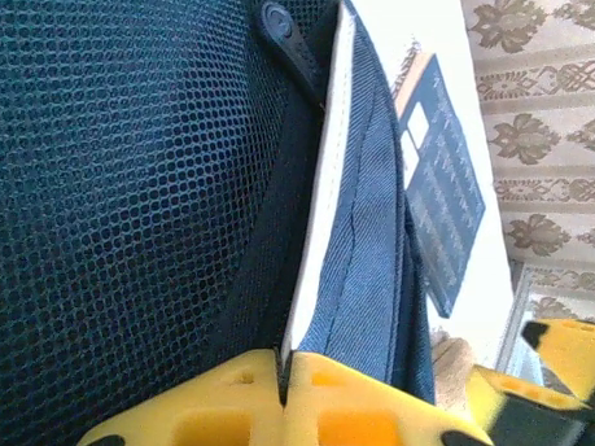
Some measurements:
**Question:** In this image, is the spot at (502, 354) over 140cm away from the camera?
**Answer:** no

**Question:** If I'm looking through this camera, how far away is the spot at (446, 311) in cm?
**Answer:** 43.8cm

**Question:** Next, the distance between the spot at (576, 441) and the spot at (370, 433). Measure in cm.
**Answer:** 24.4cm

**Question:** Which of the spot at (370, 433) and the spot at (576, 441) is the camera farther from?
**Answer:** the spot at (576, 441)

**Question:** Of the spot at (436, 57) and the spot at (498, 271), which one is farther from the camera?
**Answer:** the spot at (498, 271)

